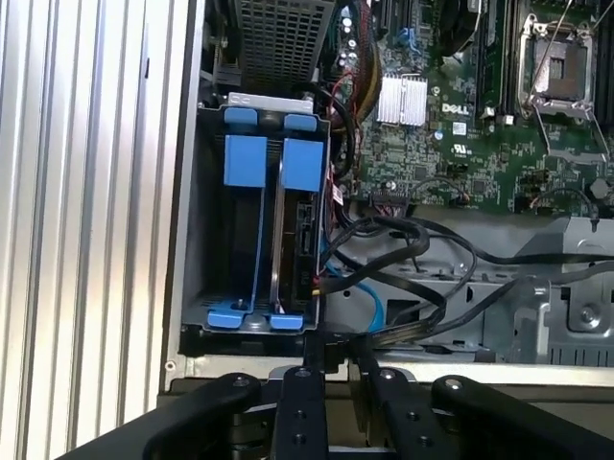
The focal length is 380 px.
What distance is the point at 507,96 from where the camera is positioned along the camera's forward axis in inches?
13.39

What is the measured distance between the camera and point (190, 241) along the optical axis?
19.5 cm

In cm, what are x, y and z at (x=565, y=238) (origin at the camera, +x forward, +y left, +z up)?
(27.7, -19.1, -0.2)

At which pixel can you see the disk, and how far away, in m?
(278, 240), 0.200 m

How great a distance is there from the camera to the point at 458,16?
295mm

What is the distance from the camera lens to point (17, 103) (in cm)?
32.4

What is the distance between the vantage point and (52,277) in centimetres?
32.6

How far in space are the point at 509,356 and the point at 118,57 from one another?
39.2cm

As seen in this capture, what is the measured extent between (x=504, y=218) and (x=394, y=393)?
0.33 meters

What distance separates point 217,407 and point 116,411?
0.29 metres

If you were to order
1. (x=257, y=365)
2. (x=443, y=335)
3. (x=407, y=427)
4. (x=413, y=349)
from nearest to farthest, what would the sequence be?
(x=407, y=427) < (x=257, y=365) < (x=413, y=349) < (x=443, y=335)

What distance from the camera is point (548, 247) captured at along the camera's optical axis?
289 mm

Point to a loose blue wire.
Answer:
[379, 312]

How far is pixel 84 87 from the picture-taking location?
0.33 metres

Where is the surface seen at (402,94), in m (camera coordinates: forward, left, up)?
(0.339, -0.086, 0.126)

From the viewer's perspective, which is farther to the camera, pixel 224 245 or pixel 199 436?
pixel 224 245

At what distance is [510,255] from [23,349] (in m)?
0.45

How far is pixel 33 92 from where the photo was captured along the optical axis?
0.33 m

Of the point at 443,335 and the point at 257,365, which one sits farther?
the point at 443,335
